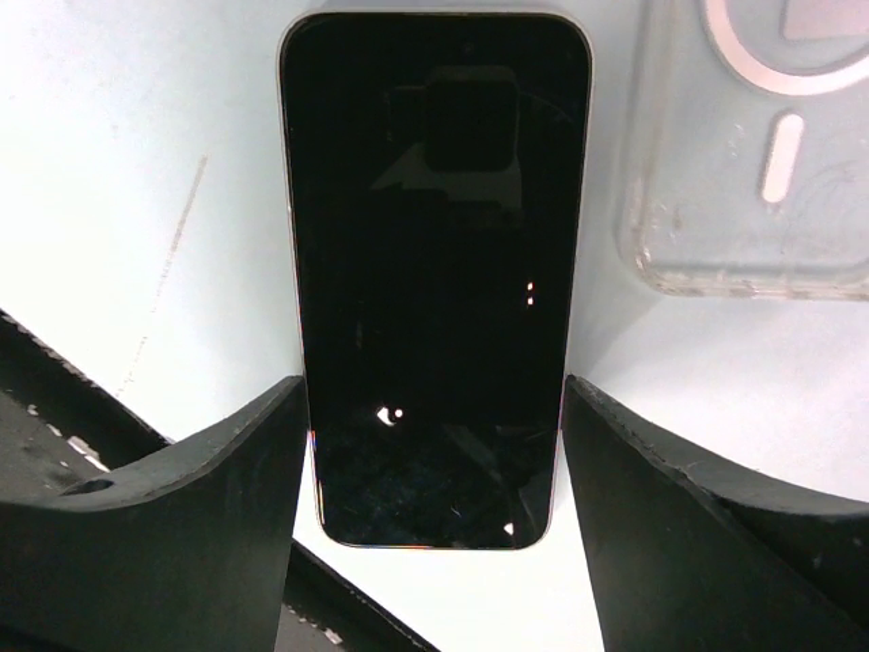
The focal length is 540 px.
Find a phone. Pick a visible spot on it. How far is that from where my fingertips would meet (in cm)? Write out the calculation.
Where the fingertips would meet: at (430, 382), depth: about 14.9 cm
Phone: at (432, 245), depth: about 13.6 cm
Ahead = object depth - fingertip depth = 13.6 - 14.9 = -1.3 cm
Right of the fingertips: about 0.1 cm
Down from the fingertips: about -3.6 cm
Straight-line distance = sqrt(ahead^2 + right^2 + down^2) = sqrt((-1.3)^2 + 0.1^2 + (-3.6)^2) = 3.8 cm
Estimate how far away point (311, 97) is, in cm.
12.4
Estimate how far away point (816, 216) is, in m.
0.137
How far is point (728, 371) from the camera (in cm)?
15.2
